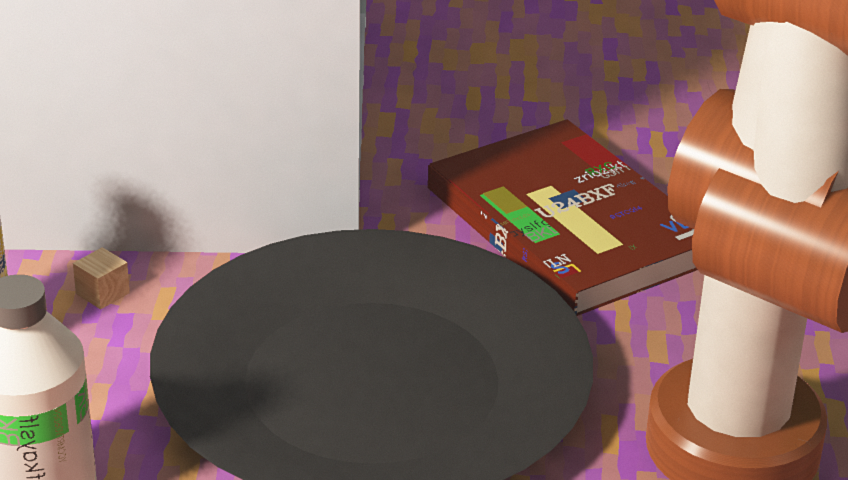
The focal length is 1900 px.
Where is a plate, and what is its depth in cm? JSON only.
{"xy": [371, 361], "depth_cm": 115.6}
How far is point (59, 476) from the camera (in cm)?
101.6
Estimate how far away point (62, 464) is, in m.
1.013
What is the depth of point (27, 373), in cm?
97.7
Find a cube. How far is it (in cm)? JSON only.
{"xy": [101, 278], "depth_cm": 118.8}
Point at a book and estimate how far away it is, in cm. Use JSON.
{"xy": [567, 214], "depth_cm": 126.5}
